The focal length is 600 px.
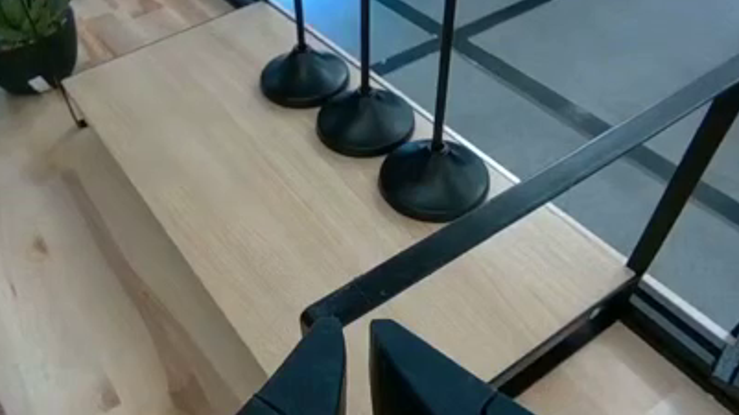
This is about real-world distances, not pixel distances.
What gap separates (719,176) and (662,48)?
605mm

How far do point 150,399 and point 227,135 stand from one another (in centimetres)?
18.9

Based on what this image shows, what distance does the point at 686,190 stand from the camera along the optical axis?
293mm

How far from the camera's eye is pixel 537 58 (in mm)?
2086

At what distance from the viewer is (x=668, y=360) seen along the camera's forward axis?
347 mm

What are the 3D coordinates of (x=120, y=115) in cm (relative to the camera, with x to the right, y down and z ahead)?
(-18.9, -7.0, 44.6)

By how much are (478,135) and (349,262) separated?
4.979ft

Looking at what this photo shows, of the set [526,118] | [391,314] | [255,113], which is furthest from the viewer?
[526,118]

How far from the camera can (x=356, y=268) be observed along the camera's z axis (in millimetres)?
343

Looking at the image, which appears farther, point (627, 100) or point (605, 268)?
point (627, 100)

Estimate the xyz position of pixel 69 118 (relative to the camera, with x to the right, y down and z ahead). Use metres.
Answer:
(-0.268, -0.079, 0.519)

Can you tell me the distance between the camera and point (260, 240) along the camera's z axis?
0.36 m

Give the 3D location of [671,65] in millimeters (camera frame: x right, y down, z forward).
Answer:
(948, -444, 2036)

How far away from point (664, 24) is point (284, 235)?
7.266 feet

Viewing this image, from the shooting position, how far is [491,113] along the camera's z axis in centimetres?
188.6

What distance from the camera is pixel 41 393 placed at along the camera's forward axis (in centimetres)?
33.3

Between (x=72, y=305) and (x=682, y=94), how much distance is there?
35.7cm

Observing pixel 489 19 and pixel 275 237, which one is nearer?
pixel 275 237

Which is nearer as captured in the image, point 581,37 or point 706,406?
point 706,406

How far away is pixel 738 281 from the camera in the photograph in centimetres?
143.2

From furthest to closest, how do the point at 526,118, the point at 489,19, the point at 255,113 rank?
the point at 489,19 > the point at 526,118 > the point at 255,113

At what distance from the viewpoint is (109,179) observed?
1.520ft

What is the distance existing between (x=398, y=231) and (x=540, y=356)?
0.11m
